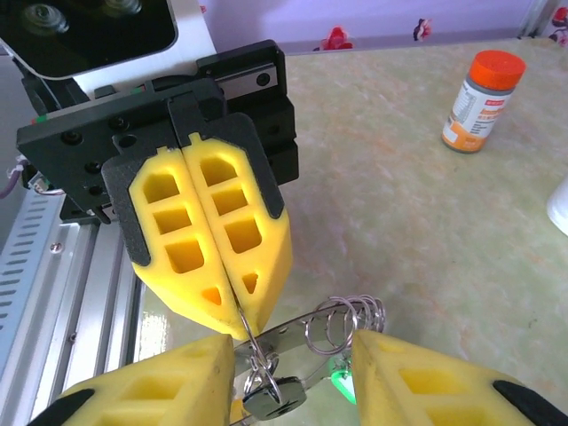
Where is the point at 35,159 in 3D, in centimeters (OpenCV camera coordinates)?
(-8.7, -1.9, 11.8)

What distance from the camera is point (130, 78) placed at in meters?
0.135

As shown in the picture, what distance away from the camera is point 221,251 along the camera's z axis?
106 mm

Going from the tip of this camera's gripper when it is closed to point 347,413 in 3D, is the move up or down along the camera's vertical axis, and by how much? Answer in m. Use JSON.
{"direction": "down", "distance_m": 0.111}

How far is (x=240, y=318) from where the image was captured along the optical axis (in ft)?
0.335

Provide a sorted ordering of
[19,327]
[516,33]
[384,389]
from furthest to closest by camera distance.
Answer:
[516,33], [19,327], [384,389]

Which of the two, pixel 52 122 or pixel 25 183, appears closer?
pixel 52 122

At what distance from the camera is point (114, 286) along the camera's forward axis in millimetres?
321

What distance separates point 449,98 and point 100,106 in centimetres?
51.5

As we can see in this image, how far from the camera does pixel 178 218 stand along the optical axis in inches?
4.38

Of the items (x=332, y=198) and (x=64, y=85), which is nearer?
(x=64, y=85)

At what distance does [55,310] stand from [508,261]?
0.424 metres

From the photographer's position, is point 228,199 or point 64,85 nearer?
point 228,199

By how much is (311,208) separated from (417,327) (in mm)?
157

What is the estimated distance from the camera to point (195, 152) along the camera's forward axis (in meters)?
0.114

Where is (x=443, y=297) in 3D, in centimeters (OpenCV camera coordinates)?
(14.2, 7.6, 31.1)

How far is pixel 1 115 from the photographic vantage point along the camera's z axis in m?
0.477

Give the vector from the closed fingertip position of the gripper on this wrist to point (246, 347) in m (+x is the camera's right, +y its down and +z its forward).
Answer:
(-0.014, 0.006, 0.016)

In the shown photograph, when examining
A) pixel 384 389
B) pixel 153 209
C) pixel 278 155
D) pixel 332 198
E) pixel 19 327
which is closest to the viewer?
pixel 384 389

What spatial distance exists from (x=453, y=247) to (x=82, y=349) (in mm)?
351

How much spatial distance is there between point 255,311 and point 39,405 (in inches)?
10.16

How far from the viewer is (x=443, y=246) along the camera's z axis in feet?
1.137

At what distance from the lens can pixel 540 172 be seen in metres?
0.415

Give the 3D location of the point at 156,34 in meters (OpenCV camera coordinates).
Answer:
(-0.039, -0.054, 0.104)

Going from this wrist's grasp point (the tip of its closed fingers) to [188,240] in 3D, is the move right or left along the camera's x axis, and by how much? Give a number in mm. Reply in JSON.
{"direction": "left", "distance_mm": 32}

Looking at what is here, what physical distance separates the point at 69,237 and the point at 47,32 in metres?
0.309

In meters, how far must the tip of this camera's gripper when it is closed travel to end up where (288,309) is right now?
0.216
